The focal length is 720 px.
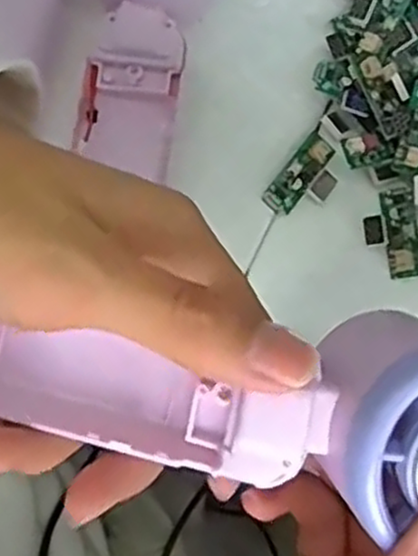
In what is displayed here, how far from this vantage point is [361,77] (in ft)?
0.985

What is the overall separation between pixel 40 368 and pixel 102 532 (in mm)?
239

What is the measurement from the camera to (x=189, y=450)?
0.211 meters

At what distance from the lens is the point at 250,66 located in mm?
323

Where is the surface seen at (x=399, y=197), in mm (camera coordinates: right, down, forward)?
(82, -35, 306)

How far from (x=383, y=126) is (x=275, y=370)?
16.0cm

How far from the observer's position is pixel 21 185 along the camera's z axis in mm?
182

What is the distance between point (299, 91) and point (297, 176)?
0.043 metres

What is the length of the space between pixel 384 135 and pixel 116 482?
0.175 metres

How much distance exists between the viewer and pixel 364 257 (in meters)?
0.307

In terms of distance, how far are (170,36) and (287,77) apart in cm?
6.2

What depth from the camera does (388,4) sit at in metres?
0.301

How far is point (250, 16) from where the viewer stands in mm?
326

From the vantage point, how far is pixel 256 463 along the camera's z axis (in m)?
0.199

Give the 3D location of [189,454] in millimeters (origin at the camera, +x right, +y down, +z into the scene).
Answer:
(-5, 47, 211)

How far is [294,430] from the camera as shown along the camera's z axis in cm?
19.4

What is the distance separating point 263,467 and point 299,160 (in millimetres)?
151

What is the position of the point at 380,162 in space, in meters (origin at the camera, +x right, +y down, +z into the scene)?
(0.073, -0.050, 0.301)
